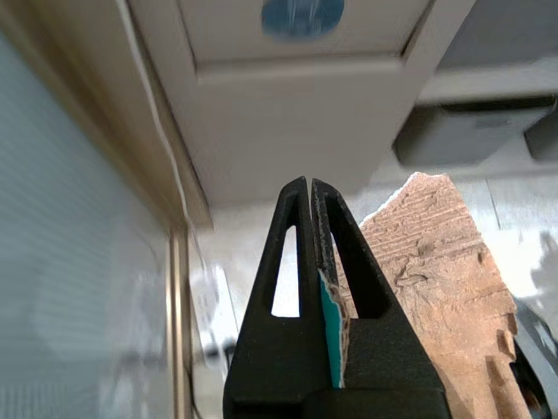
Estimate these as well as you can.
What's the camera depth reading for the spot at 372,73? 627 millimeters.
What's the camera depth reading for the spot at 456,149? 1022 millimeters.
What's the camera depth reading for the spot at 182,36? 505 millimeters.
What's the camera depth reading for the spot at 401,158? 1121 millimeters.
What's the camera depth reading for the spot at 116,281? 590 millimeters.
